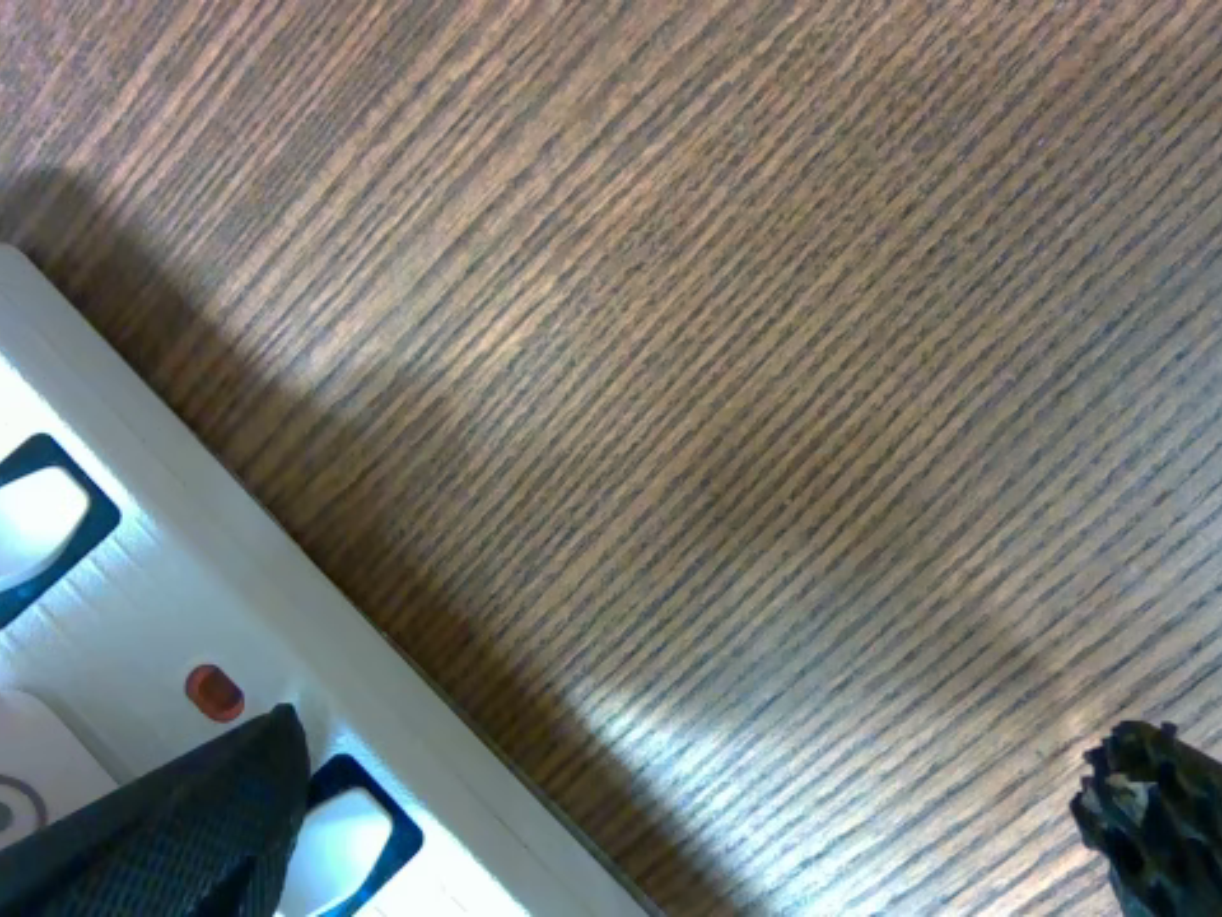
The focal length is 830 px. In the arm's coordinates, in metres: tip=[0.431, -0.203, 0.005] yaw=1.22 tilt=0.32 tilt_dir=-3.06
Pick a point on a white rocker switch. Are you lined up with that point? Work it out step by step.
White rocker switch: at (14, 531)
Going straight down, the gripper lands at: (721, 697)
Offset right in the picture ≈ -0.084 m
Offset up in the picture ≈ 0.025 m
Picture right, in the arm's axes = (cos(yaw), sin(yaw)) = (cos(1.22), sin(1.22)) = (0.344, 0.939)
Picture up, in the arm's axes = (-sin(yaw), cos(yaw)) = (-0.939, 0.344)
Move = offset right * picture right + offset up * picture up = -0.084 * (0.344, 0.939) + 0.025 * (-0.939, 0.344) = (-0.052, -0.070) m
Target = tip + move = (0.431, -0.203) + (-0.052, -0.070) = (0.379, -0.273) m
Length of the move = sqrt((-0.052)^2 + (-0.070)^2) = 0.087 m
Lined up (within 0.02 m)? 0.087 >= 0.02, so no
